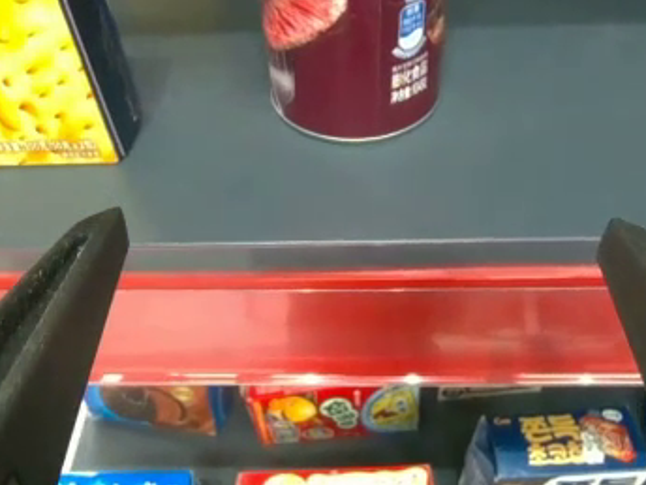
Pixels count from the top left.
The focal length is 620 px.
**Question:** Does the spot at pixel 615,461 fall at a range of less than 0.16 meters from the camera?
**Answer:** no

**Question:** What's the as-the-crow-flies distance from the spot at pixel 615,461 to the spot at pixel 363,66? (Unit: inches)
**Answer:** 13.2 inches

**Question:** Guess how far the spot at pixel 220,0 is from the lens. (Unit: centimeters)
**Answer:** 30.8 centimeters

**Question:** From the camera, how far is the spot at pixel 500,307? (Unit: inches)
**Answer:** 8.0 inches

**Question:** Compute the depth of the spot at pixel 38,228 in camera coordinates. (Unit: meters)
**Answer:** 0.214 meters

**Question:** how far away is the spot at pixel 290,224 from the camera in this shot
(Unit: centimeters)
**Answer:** 21.0 centimeters

